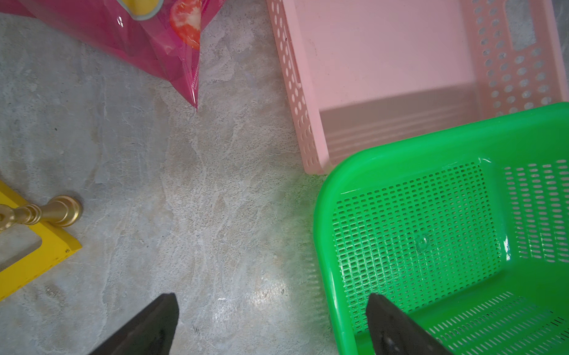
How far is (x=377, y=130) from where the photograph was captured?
29.6cm

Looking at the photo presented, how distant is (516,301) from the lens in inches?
11.54

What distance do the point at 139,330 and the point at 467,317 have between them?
37.6 cm

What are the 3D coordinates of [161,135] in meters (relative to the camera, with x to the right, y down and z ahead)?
(-0.140, -0.044, 0.228)

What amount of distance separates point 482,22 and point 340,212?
1.145 feet

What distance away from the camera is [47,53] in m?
0.205

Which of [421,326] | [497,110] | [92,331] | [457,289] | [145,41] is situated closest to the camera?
[145,41]

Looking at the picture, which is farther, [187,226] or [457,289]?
[457,289]

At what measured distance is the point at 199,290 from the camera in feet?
0.746

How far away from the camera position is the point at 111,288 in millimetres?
206

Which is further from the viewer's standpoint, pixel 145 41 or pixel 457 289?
pixel 457 289

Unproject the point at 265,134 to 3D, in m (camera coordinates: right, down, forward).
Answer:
(-0.025, -0.050, 0.257)

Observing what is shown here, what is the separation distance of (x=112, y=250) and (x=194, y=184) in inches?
4.16

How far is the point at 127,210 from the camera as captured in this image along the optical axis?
215mm

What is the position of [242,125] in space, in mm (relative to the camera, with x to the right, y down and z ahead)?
(-52, -59, 251)

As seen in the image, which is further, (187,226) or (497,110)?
(497,110)

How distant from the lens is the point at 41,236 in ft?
0.602

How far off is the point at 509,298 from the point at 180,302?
0.436m

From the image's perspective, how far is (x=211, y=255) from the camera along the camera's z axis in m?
0.233

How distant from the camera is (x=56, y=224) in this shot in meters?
0.190

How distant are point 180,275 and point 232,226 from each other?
0.076 m

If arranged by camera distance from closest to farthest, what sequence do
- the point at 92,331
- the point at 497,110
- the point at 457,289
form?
1. the point at 92,331
2. the point at 457,289
3. the point at 497,110

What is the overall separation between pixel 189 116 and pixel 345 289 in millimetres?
277
